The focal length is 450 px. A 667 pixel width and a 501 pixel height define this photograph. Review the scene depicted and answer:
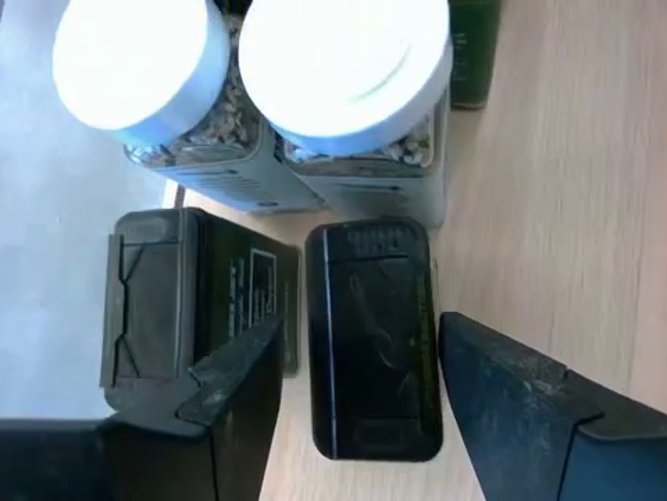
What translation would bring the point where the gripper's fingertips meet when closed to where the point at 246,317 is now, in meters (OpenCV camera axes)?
(-0.035, 0.002, 0.033)

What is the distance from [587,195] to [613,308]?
0.04m

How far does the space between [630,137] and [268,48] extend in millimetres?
148

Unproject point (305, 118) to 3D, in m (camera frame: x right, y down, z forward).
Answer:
(-0.006, -0.026, 0.088)

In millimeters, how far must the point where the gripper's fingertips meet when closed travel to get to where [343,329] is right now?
7

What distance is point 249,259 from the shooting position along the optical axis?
145mm

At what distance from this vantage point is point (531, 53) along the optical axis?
0.18m

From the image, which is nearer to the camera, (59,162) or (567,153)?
(567,153)

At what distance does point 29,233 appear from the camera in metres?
1.37

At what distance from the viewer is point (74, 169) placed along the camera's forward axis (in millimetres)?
1354

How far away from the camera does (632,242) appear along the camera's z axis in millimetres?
166

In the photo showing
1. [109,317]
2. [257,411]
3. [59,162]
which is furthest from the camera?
[59,162]

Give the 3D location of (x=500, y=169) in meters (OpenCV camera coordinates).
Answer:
(0.066, -0.032, 0.180)

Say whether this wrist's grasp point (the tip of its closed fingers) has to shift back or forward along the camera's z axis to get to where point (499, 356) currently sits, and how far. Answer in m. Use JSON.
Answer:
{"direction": "back", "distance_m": 0.031}

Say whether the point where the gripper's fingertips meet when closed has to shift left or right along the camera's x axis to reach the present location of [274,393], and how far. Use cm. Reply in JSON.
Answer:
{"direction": "left", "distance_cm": 1.8}

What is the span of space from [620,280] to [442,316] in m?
0.10

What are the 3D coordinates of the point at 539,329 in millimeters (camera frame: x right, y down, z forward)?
(77, 29, 169)

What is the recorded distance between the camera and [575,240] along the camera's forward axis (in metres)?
0.17

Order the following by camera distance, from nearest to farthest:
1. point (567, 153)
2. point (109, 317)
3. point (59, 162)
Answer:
1. point (109, 317)
2. point (567, 153)
3. point (59, 162)

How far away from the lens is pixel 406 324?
10.3 cm

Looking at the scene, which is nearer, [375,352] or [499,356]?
[499,356]

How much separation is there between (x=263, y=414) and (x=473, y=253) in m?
0.13

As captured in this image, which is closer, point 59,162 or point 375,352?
point 375,352

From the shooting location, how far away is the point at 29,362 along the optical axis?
131.0 centimetres

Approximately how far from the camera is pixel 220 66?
0.343 ft

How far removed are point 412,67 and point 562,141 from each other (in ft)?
0.39

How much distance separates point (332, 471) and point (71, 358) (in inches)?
52.87
